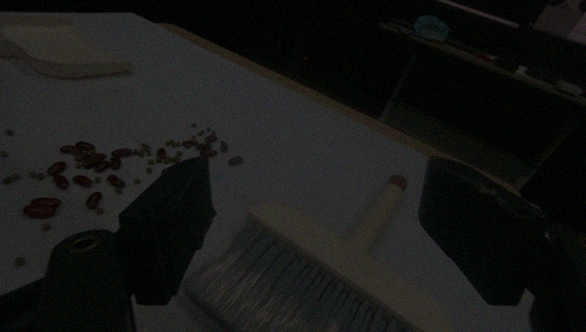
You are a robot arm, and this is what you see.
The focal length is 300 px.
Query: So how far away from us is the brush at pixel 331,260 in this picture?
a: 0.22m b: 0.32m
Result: a
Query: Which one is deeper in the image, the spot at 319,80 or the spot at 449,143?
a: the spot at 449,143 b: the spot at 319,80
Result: b
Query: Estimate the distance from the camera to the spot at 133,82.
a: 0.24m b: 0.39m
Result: b
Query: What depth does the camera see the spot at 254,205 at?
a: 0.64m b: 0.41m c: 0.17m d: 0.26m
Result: d
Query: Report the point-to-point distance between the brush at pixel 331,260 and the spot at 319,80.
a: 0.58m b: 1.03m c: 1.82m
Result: c
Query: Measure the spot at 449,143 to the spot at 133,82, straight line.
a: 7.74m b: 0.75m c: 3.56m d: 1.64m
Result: d
